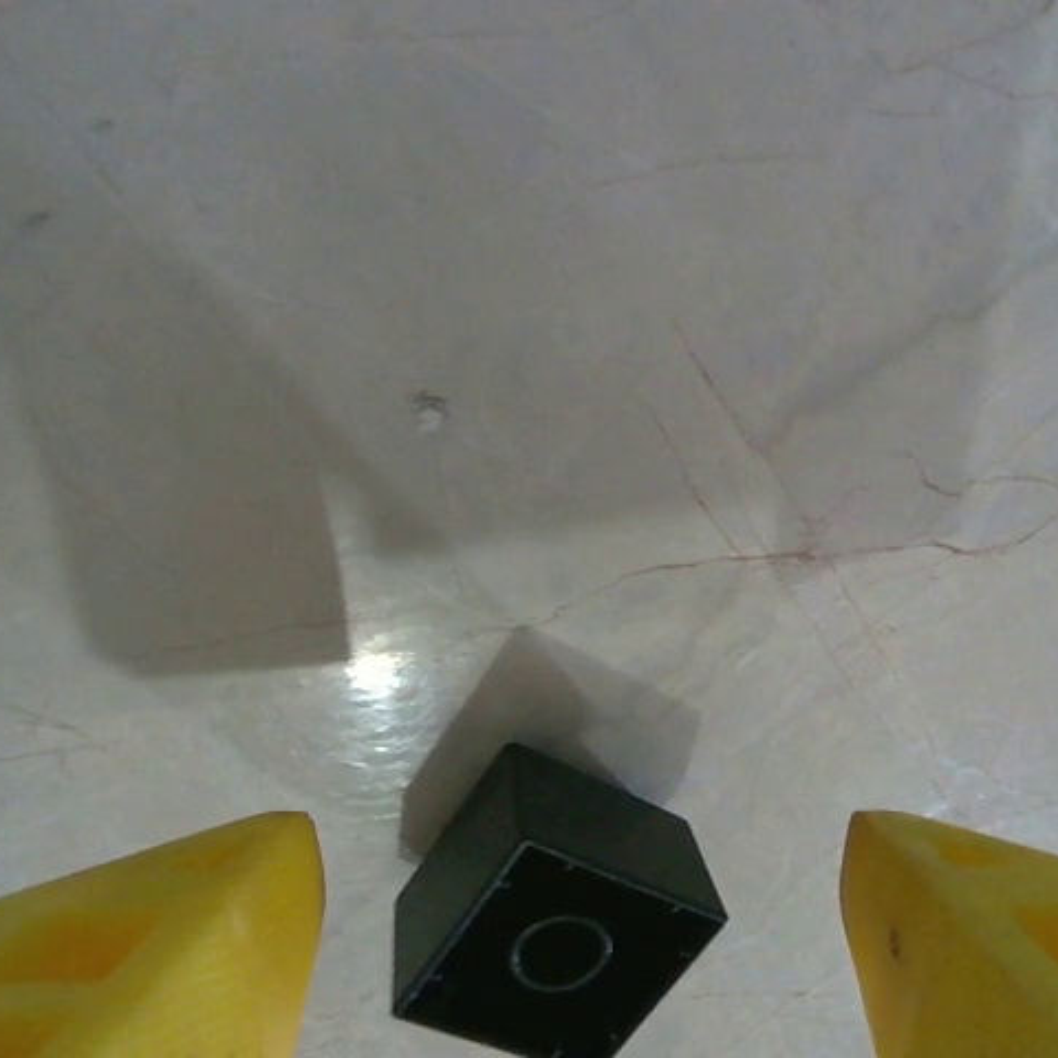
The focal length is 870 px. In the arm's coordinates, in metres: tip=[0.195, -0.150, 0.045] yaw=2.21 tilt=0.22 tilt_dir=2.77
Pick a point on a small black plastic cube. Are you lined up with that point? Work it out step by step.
Small black plastic cube: at (558, 904)
Going straight down, the gripper lands at: (547, 745)
Error right in the image ≈ -0.001 m
Error up in the image ≈ -0.015 m
Image right, in the arm's axes = (cos(yaw), sin(yaw)) = (cos(2.21), sin(2.21)) = (-0.597, 0.803)
Image up, in the arm's axes = (-sin(yaw), cos(yaw)) = (-0.803, -0.597)
Move = error right × image right + error up × image up = -0.001 × (-0.597, 0.803) + (-0.015) × (-0.803, -0.597) = (0.013, 0.008) m
Target = tip + move = (0.195, -0.150) + (0.013, 0.008) = (0.208, -0.142) m
Length of the move = √(0.013² + 0.008²) = 0.015 m
Lined up (within 0.02 m)? 0.015 < 0.02, so yes
